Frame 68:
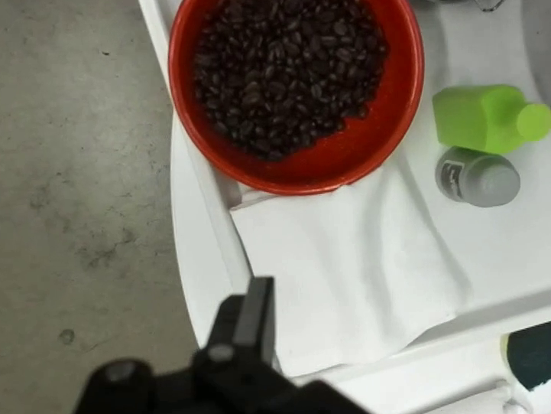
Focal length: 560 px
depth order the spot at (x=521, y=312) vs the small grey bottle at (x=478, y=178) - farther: the spot at (x=521, y=312)
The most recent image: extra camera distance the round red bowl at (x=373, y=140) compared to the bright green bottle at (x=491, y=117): 60 millimetres
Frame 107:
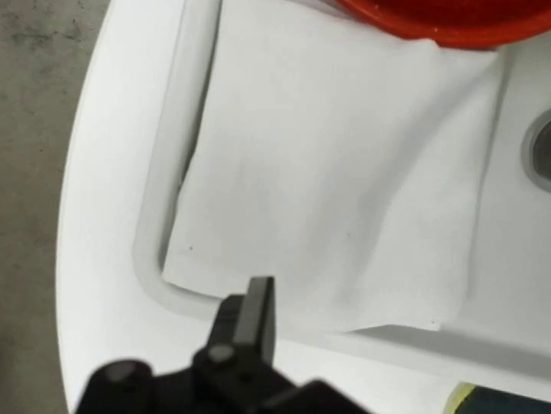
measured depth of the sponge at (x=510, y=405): 308 millimetres
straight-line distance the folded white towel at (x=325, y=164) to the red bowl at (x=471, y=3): 95 millimetres
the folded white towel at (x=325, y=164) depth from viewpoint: 258 millimetres
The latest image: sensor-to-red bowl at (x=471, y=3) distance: 246 millimetres
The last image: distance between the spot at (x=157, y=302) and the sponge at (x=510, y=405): 206 millimetres
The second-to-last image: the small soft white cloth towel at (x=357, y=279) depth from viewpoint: 408 millimetres
